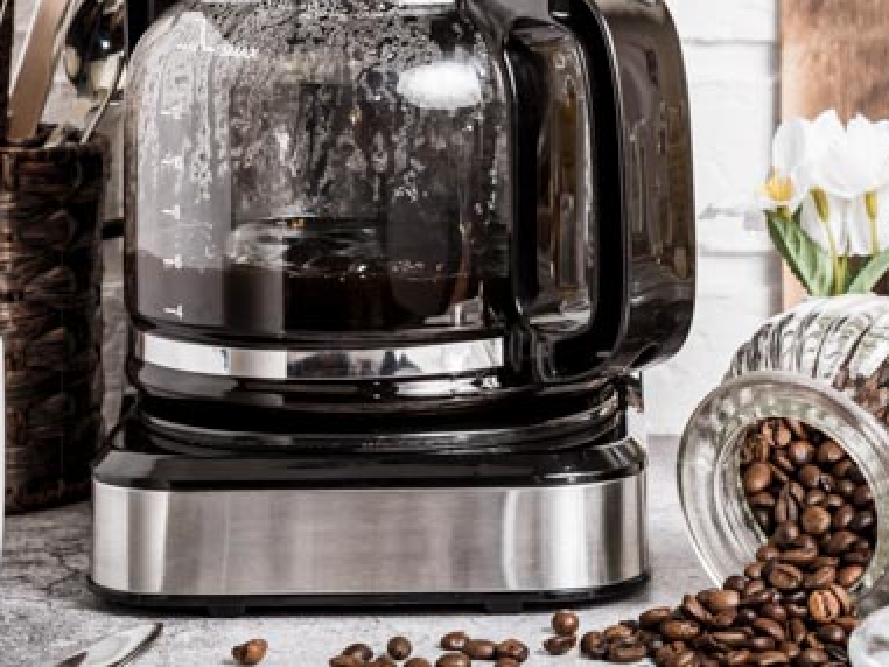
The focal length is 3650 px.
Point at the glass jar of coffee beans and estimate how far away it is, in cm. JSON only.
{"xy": [850, 446], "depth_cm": 120.3}
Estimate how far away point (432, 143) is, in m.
1.238
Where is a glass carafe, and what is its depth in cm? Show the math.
Pixel: (407, 183)
Opposite edges: (127, 215), (687, 155)
Size in the image = √((687 − 127)² + (215 − 155)²) = 563 px
Actual size ≈ 19.1 cm
Distance = focal length × actual size / size in the image = 3650 × 19.1 / 563 = 123.8 cm
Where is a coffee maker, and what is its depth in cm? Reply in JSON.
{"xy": [386, 87], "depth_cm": 123.8}
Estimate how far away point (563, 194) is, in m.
1.238
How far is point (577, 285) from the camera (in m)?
1.237
